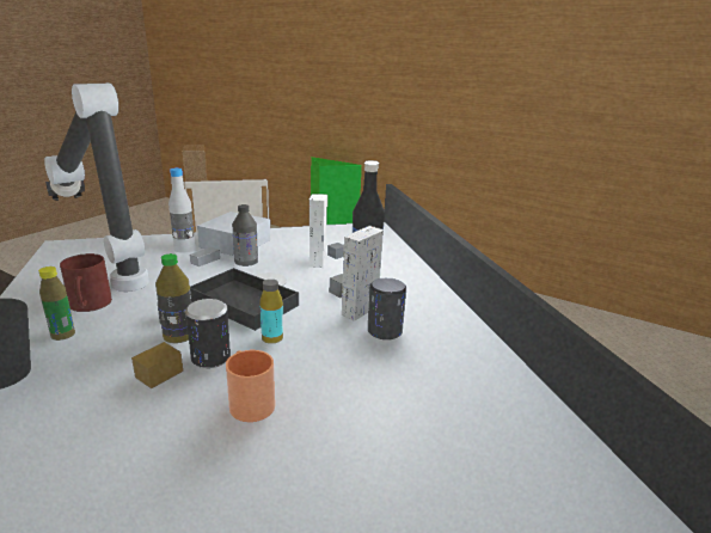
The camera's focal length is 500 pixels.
What is the depth value of the mug located at [251, 391]? In mm, please. 745 mm
Give me the direct distance from the block located at [204, 256] to the box located at [317, 231]. In mm, please. 311 mm
How much distance separates the camera from the block located at [204, 256]? In mm, please. 1307 mm
Is the point at [347, 504] located more distant from the camera compared to the point at [243, 293]? Nope
